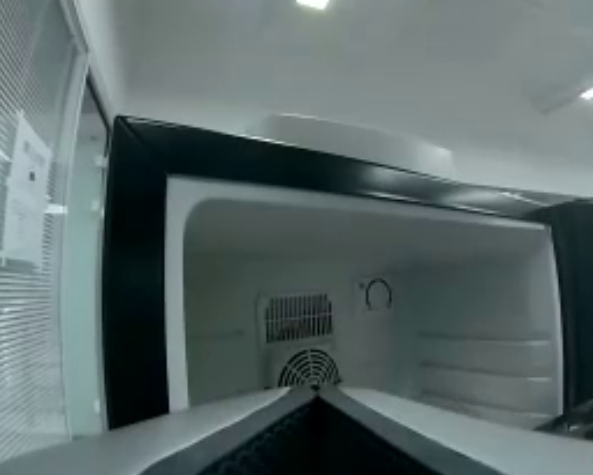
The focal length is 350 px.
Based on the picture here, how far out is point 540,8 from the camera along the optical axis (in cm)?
249.3

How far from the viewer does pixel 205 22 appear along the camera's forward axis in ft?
8.853

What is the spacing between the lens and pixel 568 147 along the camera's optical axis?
413.4 cm

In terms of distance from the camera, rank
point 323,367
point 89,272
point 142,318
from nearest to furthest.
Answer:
point 142,318 → point 323,367 → point 89,272

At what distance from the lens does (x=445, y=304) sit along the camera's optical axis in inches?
16.73

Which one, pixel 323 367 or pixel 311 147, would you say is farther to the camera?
pixel 323 367

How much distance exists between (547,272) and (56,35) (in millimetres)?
1819

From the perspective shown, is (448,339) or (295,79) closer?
(448,339)

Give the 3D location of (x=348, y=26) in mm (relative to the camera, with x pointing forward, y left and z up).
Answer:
(2862, -467, 1923)

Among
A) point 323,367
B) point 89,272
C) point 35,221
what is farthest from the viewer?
point 89,272

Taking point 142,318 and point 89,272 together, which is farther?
point 89,272

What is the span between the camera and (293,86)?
121.05 inches

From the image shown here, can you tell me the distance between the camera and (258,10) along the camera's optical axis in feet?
8.654

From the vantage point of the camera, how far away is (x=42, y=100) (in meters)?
1.173

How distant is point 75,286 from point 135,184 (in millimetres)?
2174

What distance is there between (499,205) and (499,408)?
255mm

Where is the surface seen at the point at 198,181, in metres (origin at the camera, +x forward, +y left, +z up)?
(0.135, 0.039, 0.022)

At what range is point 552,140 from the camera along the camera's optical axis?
4.042 metres

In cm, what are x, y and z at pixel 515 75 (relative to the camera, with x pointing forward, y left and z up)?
(341.5, -253.9, 187.0)

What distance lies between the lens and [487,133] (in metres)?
3.658

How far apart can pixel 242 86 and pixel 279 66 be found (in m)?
0.441

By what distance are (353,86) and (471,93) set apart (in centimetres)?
158.7

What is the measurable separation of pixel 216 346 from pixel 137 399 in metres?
0.234
